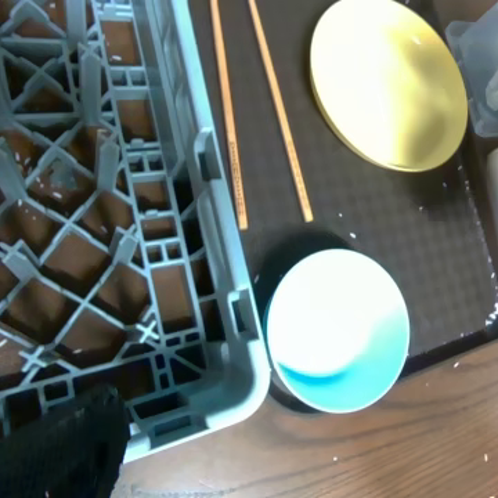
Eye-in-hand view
Alignment to the yellow plate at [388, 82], two components please: lateral and vertical. I need it in centimeters. Format: JSON Count right and down as positive.
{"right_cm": 7.6, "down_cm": -2.4}
What about the dish rack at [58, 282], within 10 centimeters of the jaw tips? Format: JSON
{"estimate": false}
Guess how far the yellow plate is from the lens. I need it in centimeters. Format: JSON
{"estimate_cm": 45.6}
